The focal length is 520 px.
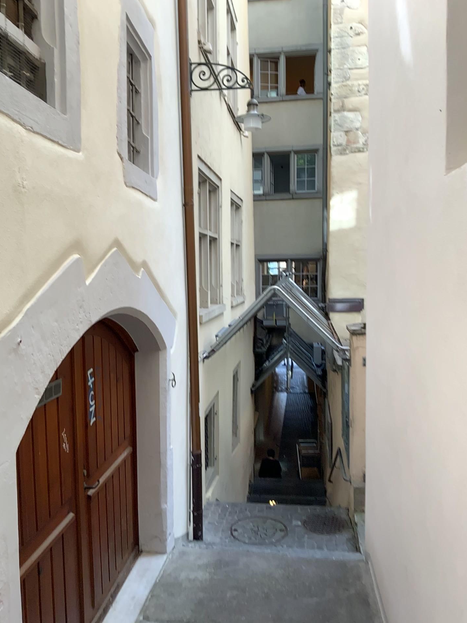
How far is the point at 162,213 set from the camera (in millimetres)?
4389

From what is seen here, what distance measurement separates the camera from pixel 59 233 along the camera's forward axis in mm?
2361

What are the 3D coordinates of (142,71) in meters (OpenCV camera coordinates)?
(-0.65, -1.73, 3.76)

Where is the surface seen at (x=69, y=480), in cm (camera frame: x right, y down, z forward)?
(-97, 100, 311)

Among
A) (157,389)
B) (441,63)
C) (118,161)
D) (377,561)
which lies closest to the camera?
(441,63)

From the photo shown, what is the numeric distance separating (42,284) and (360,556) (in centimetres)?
371

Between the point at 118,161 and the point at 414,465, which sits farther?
the point at 118,161

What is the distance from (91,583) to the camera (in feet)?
11.4

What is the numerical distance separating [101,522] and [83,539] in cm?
32

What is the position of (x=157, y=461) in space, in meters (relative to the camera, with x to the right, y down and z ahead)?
(-0.64, 1.27, 4.45)

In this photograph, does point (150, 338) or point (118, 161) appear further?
point (150, 338)

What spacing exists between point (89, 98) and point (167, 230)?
1.92 m

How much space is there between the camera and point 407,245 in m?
2.89

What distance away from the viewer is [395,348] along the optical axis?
3.23 m

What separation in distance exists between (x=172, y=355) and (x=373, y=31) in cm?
307

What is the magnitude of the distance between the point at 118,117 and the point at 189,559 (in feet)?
11.6

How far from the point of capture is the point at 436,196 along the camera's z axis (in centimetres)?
220

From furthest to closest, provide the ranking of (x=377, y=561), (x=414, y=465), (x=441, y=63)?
(x=377, y=561) > (x=414, y=465) > (x=441, y=63)

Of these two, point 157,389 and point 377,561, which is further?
point 157,389

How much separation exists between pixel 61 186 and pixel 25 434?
3.85 feet

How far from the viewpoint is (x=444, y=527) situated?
2.10 metres

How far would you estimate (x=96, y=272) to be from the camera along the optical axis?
111 inches

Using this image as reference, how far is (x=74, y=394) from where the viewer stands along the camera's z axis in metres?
3.17
